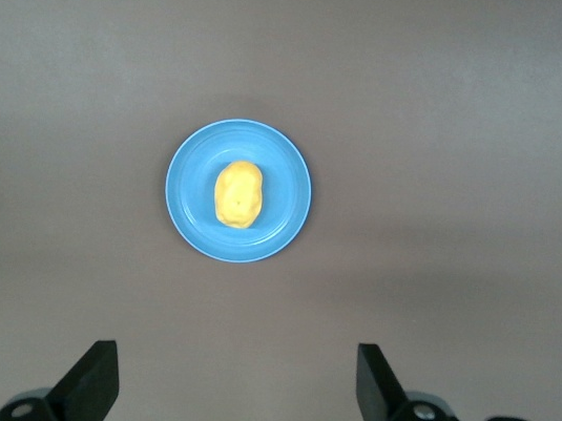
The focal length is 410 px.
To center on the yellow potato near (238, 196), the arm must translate left.
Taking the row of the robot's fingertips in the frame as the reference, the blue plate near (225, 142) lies above it.
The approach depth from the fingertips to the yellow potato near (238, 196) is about 36.7 cm.
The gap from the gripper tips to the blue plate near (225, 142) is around 42.4 cm.
